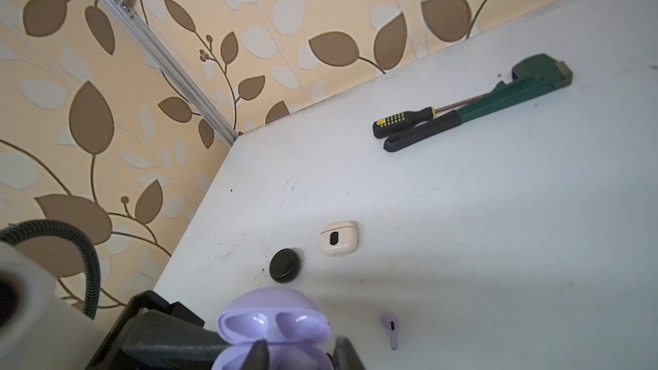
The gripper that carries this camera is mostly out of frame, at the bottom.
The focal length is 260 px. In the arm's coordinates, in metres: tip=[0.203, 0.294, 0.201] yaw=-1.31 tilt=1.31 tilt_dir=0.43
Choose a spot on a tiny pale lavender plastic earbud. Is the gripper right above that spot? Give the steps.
Tiny pale lavender plastic earbud: at (390, 322)
Going straight down, the gripper lands at: (310, 359)
Offset right in the image ≈ -0.005 m, ignoring height (the point only appears right of the landing spot because of the viewpoint)
Offset up in the image ≈ 0.077 m
Image right, in the arm's axes = (cos(yaw), sin(yaw)) = (cos(-1.31), sin(-1.31)) = (0.258, -0.966)
Image up, in the arm's axes = (-sin(yaw), cos(yaw)) = (0.966, 0.258)
Move = offset right × image right + offset up × image up = -0.005 × (0.258, -0.966) + 0.077 × (0.966, 0.258) = (0.073, 0.025) m
Goal = tip + move = (0.203, 0.294) + (0.073, 0.025) = (0.276, 0.319) m
Distance to move = √(0.073² + 0.025²) = 0.077 m
Lined up (within 0.02 m)? 0.077 ≥ 0.02, so no
